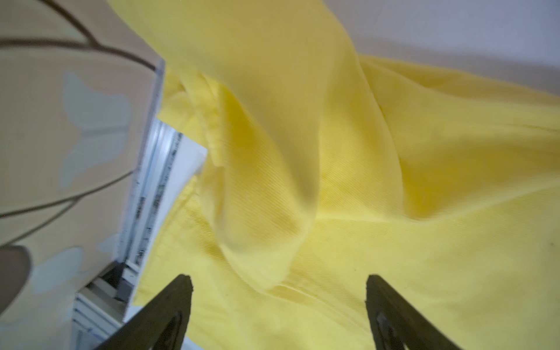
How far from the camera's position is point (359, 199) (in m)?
0.123

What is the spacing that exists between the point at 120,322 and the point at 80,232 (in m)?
0.150

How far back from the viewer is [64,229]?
0.208 meters

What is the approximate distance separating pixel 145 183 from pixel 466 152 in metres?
0.325

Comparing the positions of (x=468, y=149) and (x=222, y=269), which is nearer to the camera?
(x=468, y=149)

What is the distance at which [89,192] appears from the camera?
211 millimetres

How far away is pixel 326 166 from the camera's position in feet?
0.414

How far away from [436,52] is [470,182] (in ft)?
0.244

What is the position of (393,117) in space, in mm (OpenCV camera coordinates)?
(71, -33, 122)

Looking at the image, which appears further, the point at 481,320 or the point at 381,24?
the point at 481,320

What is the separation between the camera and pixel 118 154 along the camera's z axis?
0.218m

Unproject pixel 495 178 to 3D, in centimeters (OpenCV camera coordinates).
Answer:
(12.7, 0.2, 11.4)

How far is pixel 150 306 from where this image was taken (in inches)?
2.79

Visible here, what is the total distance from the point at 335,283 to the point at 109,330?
35.5 centimetres

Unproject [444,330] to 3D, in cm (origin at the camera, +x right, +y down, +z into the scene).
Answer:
(13.4, 11.9, 15.9)

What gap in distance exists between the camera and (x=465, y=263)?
0.455ft

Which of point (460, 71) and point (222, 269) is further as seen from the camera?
point (222, 269)

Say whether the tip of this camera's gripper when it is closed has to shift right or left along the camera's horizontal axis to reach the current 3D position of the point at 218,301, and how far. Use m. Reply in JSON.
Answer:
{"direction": "left", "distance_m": 0.067}

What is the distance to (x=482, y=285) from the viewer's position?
0.140 m

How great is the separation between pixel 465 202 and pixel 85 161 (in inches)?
12.15

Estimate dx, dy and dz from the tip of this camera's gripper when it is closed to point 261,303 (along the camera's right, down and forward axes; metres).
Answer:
(-0.017, 0.069, 0.101)

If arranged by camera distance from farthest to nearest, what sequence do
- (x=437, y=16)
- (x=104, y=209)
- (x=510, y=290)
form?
(x=104, y=209) → (x=510, y=290) → (x=437, y=16)

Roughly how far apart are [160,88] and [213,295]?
219 mm

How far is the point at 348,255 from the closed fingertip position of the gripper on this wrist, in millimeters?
89

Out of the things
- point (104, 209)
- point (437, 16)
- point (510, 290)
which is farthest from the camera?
point (104, 209)

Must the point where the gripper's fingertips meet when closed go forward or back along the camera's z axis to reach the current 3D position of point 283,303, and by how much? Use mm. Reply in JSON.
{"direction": "forward", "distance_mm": 97}

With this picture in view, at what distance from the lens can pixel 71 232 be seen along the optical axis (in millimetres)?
218
